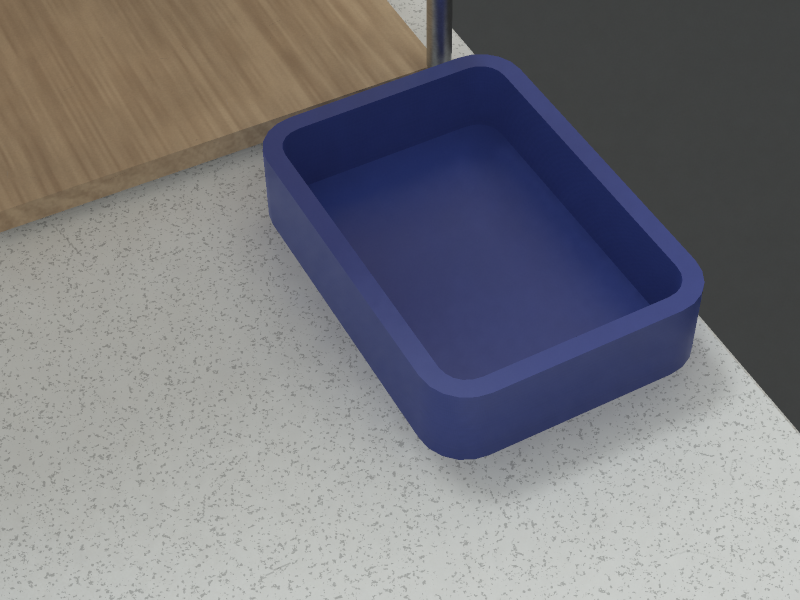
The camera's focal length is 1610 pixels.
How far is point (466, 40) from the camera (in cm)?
168.5
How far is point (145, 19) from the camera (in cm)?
64.2
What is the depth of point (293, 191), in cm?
54.7
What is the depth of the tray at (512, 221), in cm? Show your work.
True size ≈ 10.7 cm
Opposite edges: (349, 334), (603, 160)
Size in the image = √((603 - 349)² + (334 - 160)²) = 308 px
Distance = focal length × true size / size in the image = 1610 × 10.7 / 308 = 55.9 cm
